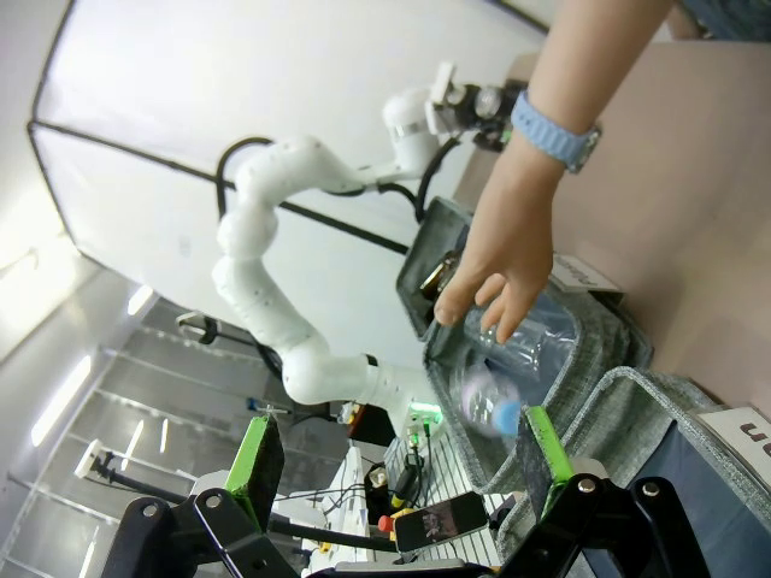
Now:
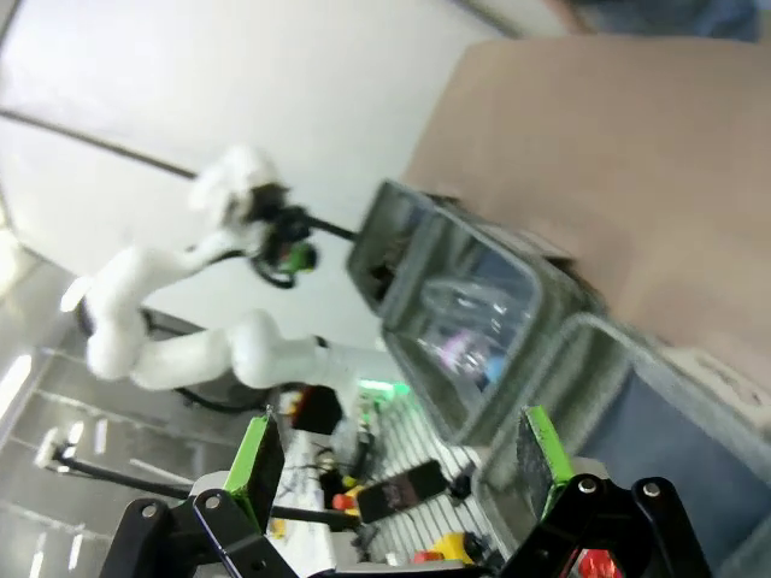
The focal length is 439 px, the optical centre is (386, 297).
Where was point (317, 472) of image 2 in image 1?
[365, 490]
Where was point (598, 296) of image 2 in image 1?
[645, 337]
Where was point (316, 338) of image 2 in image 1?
[366, 357]
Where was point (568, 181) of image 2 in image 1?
[619, 204]
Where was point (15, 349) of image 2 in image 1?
[74, 351]
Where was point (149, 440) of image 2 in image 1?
[212, 442]
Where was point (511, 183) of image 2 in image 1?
[561, 204]
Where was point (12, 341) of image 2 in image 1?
[72, 343]
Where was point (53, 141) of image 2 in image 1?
[108, 155]
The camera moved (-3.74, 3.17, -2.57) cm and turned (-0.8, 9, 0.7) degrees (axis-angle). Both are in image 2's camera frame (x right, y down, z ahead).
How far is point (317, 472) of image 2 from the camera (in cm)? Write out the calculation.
In image 1: (365, 490)
Lens distortion: too large to triangulate
Depth ≈ 115.8 cm
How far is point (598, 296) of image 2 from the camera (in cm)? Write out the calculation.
In image 1: (645, 337)
Lens distortion: too large to triangulate
Depth ≈ 44.6 cm
